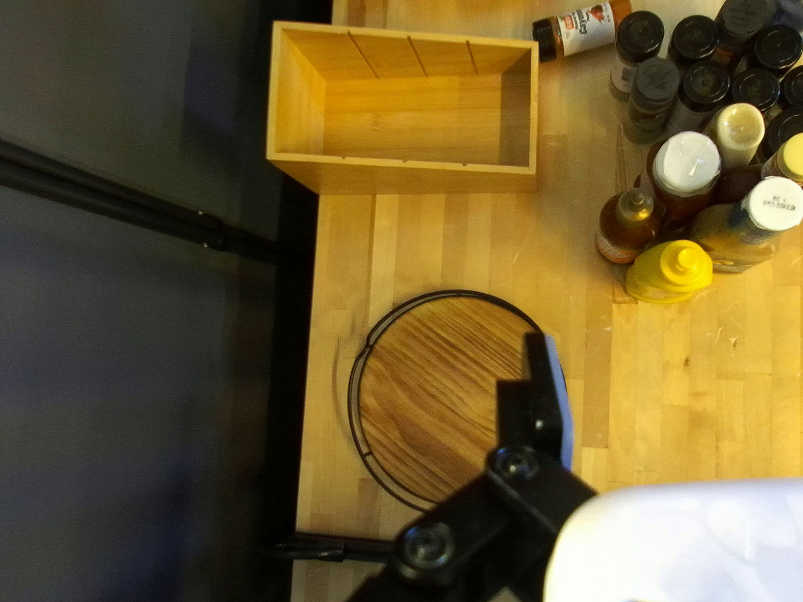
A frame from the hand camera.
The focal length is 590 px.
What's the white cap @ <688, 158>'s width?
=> Best guess: 0.055 m.
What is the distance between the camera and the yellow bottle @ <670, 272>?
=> Approximately 0.517 m.
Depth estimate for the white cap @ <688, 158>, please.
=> 0.511 m.
